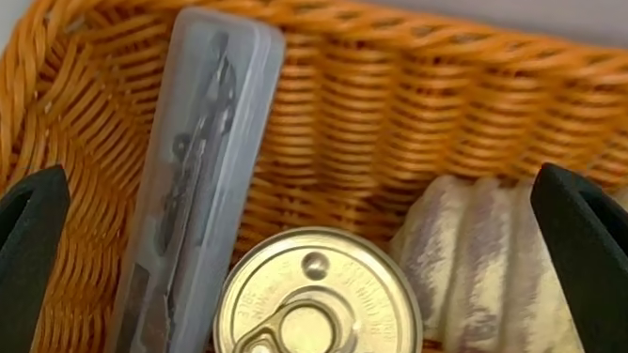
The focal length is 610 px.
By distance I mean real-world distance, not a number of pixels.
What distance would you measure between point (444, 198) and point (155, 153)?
99 mm

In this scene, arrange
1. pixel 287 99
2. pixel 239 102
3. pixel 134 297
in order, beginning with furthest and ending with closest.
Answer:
1. pixel 287 99
2. pixel 134 297
3. pixel 239 102

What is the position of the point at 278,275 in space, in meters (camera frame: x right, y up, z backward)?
(-0.012, -0.034, -0.205)

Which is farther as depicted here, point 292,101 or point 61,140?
point 292,101

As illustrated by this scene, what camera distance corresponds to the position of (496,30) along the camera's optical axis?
0.649 ft

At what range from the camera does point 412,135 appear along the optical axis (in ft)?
0.73

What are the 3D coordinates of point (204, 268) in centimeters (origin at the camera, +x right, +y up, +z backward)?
(-3.4, -2.8, -18.3)

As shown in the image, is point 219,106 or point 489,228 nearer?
point 219,106

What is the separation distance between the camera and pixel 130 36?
196 mm

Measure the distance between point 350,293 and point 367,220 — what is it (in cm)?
5.5

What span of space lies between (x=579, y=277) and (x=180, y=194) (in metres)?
0.11

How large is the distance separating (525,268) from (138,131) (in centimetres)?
14.2

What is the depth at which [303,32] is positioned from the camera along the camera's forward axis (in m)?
0.20

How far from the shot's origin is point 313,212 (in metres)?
0.25

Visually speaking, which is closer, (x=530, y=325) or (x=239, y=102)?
(x=239, y=102)

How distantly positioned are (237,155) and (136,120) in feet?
0.21

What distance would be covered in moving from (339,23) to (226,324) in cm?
10.2

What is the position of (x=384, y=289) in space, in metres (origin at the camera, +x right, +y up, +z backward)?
(0.023, -0.038, -0.206)

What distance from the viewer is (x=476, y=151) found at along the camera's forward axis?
0.737 feet

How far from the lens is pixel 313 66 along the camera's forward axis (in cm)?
20.5

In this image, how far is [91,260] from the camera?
0.688 feet

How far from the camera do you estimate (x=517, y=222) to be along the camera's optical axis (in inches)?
8.12

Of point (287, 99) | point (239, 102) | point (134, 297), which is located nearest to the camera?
point (239, 102)
